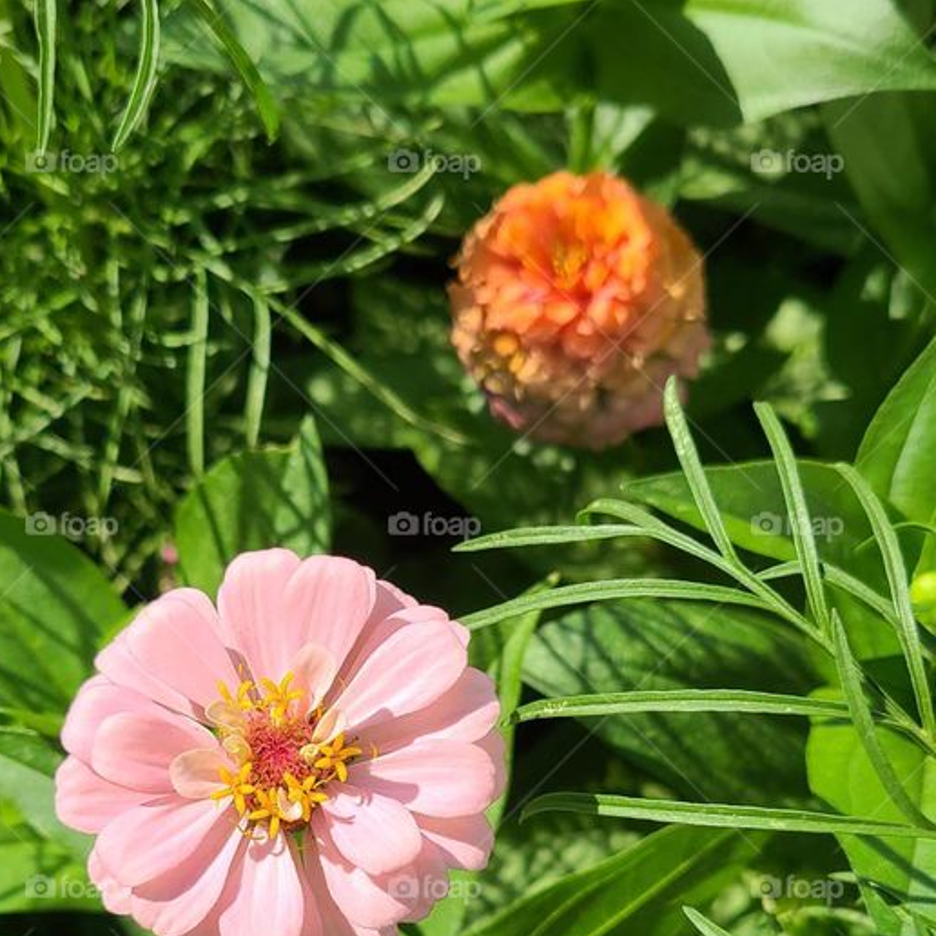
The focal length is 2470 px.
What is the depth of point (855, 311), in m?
0.454
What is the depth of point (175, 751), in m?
0.352
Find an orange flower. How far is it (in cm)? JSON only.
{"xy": [579, 309], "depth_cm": 41.9}
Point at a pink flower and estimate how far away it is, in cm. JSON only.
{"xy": [283, 766], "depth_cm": 35.2}
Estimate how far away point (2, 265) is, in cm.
45.9
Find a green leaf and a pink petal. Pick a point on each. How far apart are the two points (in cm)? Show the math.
Green leaf: pixel (363, 46), depth ≈ 44.4 cm
Pink petal: pixel (327, 606), depth ≈ 35.1 cm
Difference across the image ≈ 10.7 cm
Depth difference = 44.4 - 35.1 = 9.3 cm
Straight-line distance = √(difference across the image² + depth difference²) = √(10.7² + 9.3²) = 14.2 cm
